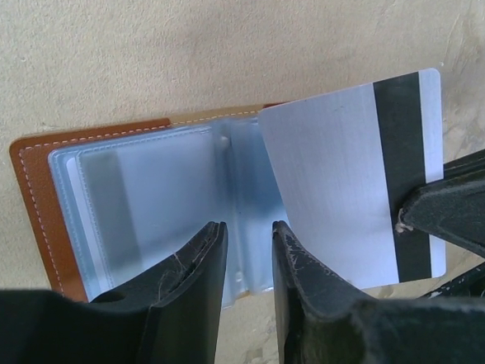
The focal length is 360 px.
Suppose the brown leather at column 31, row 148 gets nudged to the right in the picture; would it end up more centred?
Yes
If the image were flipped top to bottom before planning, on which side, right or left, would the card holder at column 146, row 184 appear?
Left
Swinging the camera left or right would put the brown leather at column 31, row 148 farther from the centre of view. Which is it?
Right
